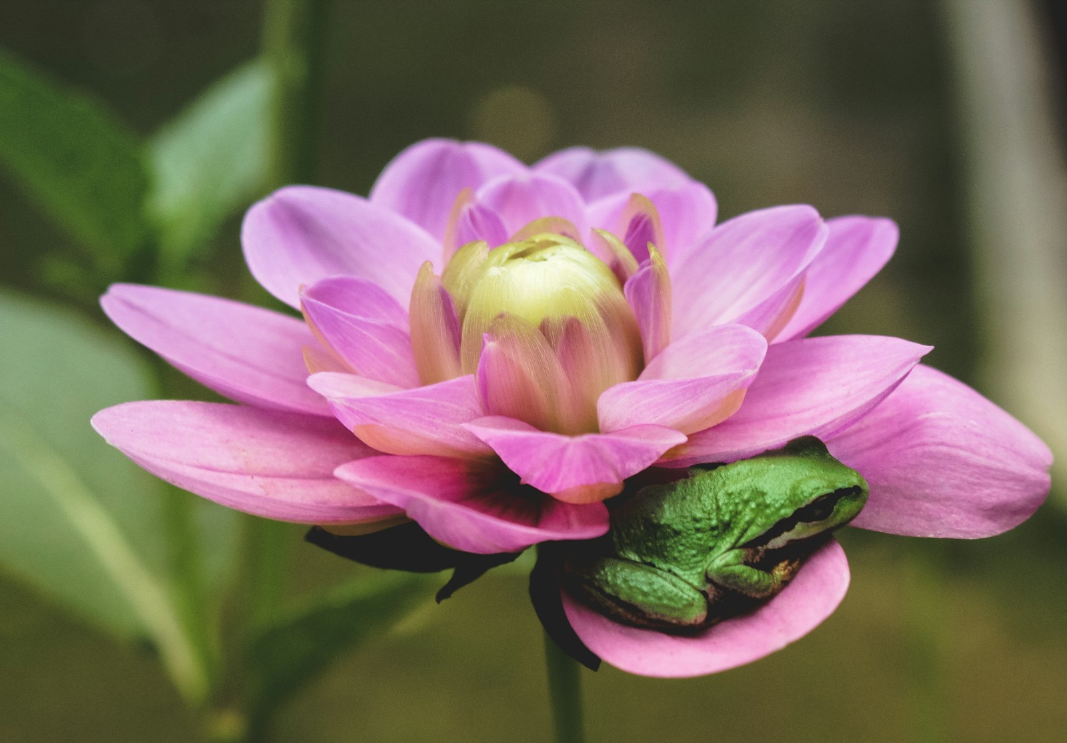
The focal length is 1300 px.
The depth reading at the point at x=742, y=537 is 0.119 metres.
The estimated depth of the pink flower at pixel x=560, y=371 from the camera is 0.118 metres.
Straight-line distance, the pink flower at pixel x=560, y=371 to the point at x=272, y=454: 0.028 metres.
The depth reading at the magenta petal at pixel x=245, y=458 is 0.118 metres.
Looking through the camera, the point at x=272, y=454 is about 0.121 metres away.
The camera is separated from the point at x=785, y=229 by 0.132 metres.
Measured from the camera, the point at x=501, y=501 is 0.120 metres away.
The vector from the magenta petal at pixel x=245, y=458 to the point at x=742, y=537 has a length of 0.046 metres.
